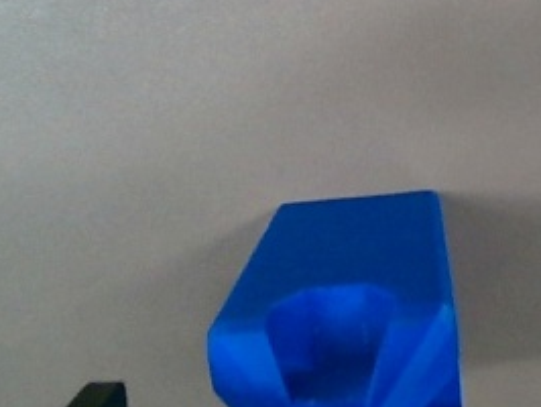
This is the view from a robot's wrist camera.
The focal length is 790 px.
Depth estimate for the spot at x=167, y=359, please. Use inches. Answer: Roughly 9.3 in.
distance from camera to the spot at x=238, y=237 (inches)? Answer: It's about 8.8 in away.
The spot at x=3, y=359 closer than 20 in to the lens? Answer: yes
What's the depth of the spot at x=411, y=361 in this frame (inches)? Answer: It's roughly 5.3 in from the lens.
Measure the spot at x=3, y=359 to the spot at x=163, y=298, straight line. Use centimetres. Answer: Just about 5.0 cm.
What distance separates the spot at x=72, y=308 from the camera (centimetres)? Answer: 23.7 cm.
